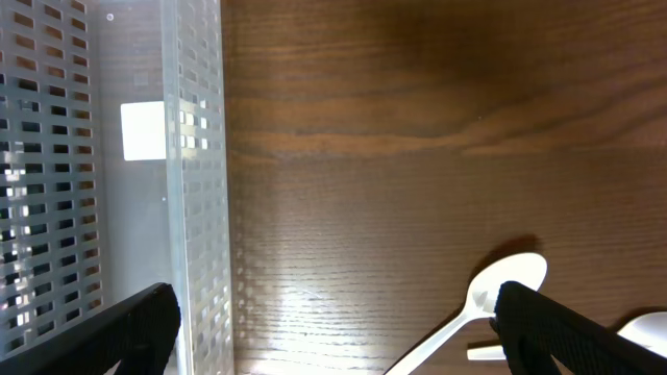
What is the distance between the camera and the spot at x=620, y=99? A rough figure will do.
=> ~24 cm
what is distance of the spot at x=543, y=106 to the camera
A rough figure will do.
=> ~24 cm
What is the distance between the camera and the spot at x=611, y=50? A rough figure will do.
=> ~24 cm
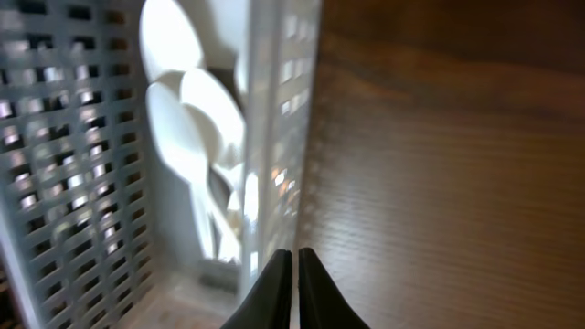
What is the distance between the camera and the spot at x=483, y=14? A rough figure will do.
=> ~13 cm
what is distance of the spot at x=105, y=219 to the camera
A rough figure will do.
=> ~17 cm
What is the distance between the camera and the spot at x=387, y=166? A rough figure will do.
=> ~16 cm
